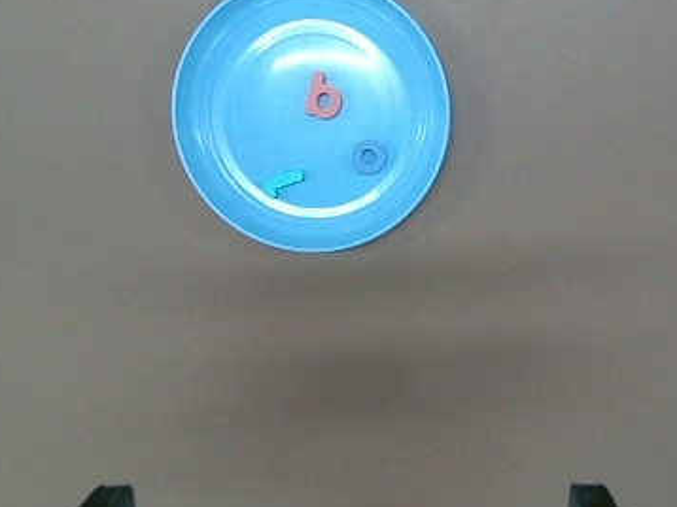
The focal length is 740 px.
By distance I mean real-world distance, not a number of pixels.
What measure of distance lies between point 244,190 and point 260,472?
22.9 centimetres

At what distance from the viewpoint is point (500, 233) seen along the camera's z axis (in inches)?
21.56

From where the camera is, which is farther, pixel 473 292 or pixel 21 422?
pixel 21 422

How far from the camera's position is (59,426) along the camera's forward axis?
61.1 cm

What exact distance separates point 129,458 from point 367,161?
0.308 metres

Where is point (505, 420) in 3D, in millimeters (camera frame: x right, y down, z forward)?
(133, 132, 576)

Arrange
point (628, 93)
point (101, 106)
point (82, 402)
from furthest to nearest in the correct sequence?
point (82, 402) > point (101, 106) > point (628, 93)

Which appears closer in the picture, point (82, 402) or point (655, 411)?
point (655, 411)

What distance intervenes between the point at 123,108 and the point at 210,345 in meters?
0.191

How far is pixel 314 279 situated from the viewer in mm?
567

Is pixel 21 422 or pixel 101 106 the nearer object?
pixel 101 106

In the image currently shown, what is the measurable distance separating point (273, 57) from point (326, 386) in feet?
0.836

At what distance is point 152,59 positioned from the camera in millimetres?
545

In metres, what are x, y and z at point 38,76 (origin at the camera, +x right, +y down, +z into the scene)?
(-0.220, -0.131, 0.555)

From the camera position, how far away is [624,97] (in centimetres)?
51.9

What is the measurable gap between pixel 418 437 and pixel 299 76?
0.295 m

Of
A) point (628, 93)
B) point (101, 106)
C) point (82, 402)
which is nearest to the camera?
point (628, 93)

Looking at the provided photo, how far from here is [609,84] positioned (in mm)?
518

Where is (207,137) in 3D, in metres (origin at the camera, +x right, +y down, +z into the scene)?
(-0.095, -0.085, 0.540)

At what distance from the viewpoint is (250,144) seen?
1.790 ft

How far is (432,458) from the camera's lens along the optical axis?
588 mm

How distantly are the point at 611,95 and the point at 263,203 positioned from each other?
0.269 metres

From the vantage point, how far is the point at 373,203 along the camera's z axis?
0.542 meters
